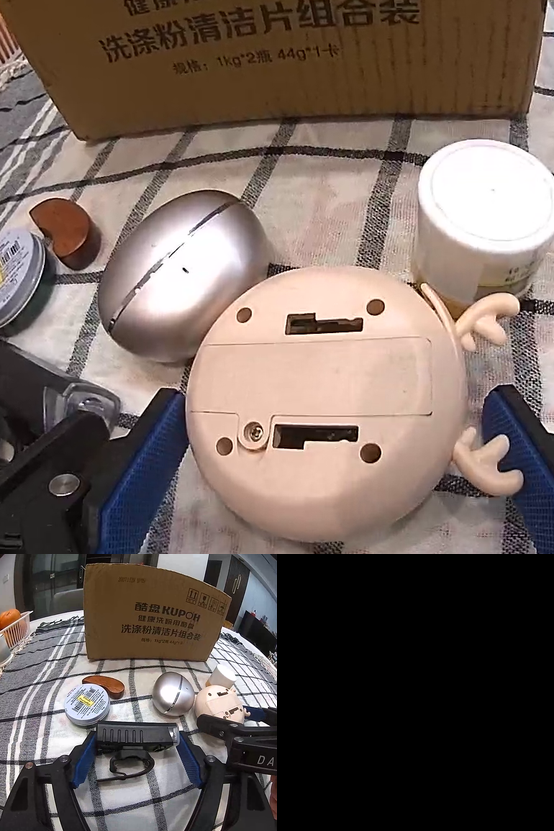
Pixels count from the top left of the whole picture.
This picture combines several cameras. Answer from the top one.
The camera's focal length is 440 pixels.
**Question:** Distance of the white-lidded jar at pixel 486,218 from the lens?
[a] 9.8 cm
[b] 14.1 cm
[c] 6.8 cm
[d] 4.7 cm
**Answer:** [a] 9.8 cm

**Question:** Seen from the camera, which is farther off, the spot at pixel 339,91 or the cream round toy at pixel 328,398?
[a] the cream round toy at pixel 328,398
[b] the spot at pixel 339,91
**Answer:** [b] the spot at pixel 339,91

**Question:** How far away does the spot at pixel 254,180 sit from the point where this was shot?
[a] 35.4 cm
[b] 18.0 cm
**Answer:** [b] 18.0 cm

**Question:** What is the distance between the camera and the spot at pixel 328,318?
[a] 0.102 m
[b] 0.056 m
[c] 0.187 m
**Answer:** [a] 0.102 m

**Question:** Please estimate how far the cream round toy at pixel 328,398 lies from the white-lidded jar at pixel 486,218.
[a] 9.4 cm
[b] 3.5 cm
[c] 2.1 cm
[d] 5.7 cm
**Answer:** [d] 5.7 cm

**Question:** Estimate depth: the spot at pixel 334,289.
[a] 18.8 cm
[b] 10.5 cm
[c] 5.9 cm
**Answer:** [b] 10.5 cm

